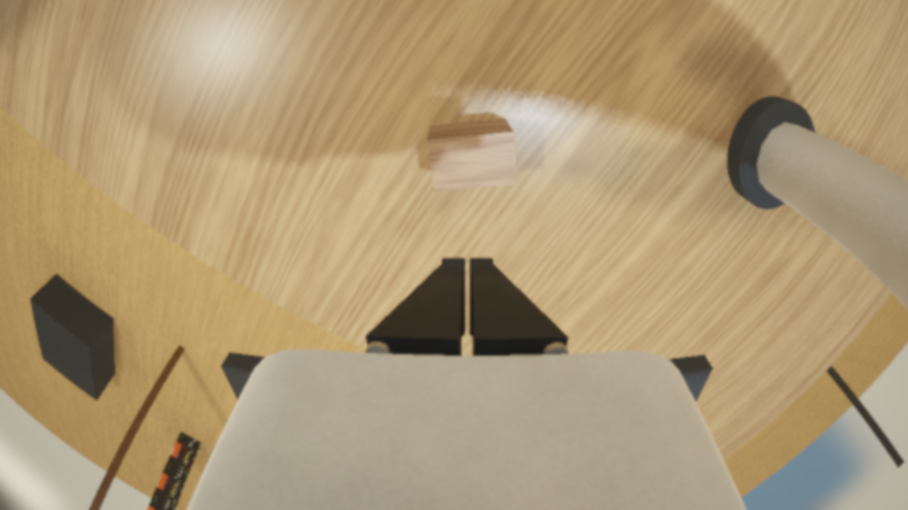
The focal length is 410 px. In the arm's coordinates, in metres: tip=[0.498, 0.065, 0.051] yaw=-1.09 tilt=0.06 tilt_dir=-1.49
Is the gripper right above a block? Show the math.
Block: at (472, 154)
Going straight down, the gripper lands at: (458, 166)
Gap right in the picture ≈ 0.007 m
Gap up in the picture ≈ 0.007 m
Picture right, in the arm's axes = (cos(yaw), sin(yaw)) = (cos(-1.09), sin(-1.09)) = (0.462, -0.887)
Picture up, in the arm's axes = (-sin(yaw), cos(yaw)) = (0.887, 0.462)
Move = gap right × picture right + gap up × picture up = 0.007 × (0.462, -0.887) + 0.007 × (0.887, 0.462) = (0.009, -0.003) m
Goal = tip + move = (0.498, 0.065) + (0.009, -0.003) = (0.507, 0.062) m
Length of the move = √(0.009² + (-0.003)²) = 0.009 m
Lined up (within 0.02 m)? 0.009 < 0.02, so yes
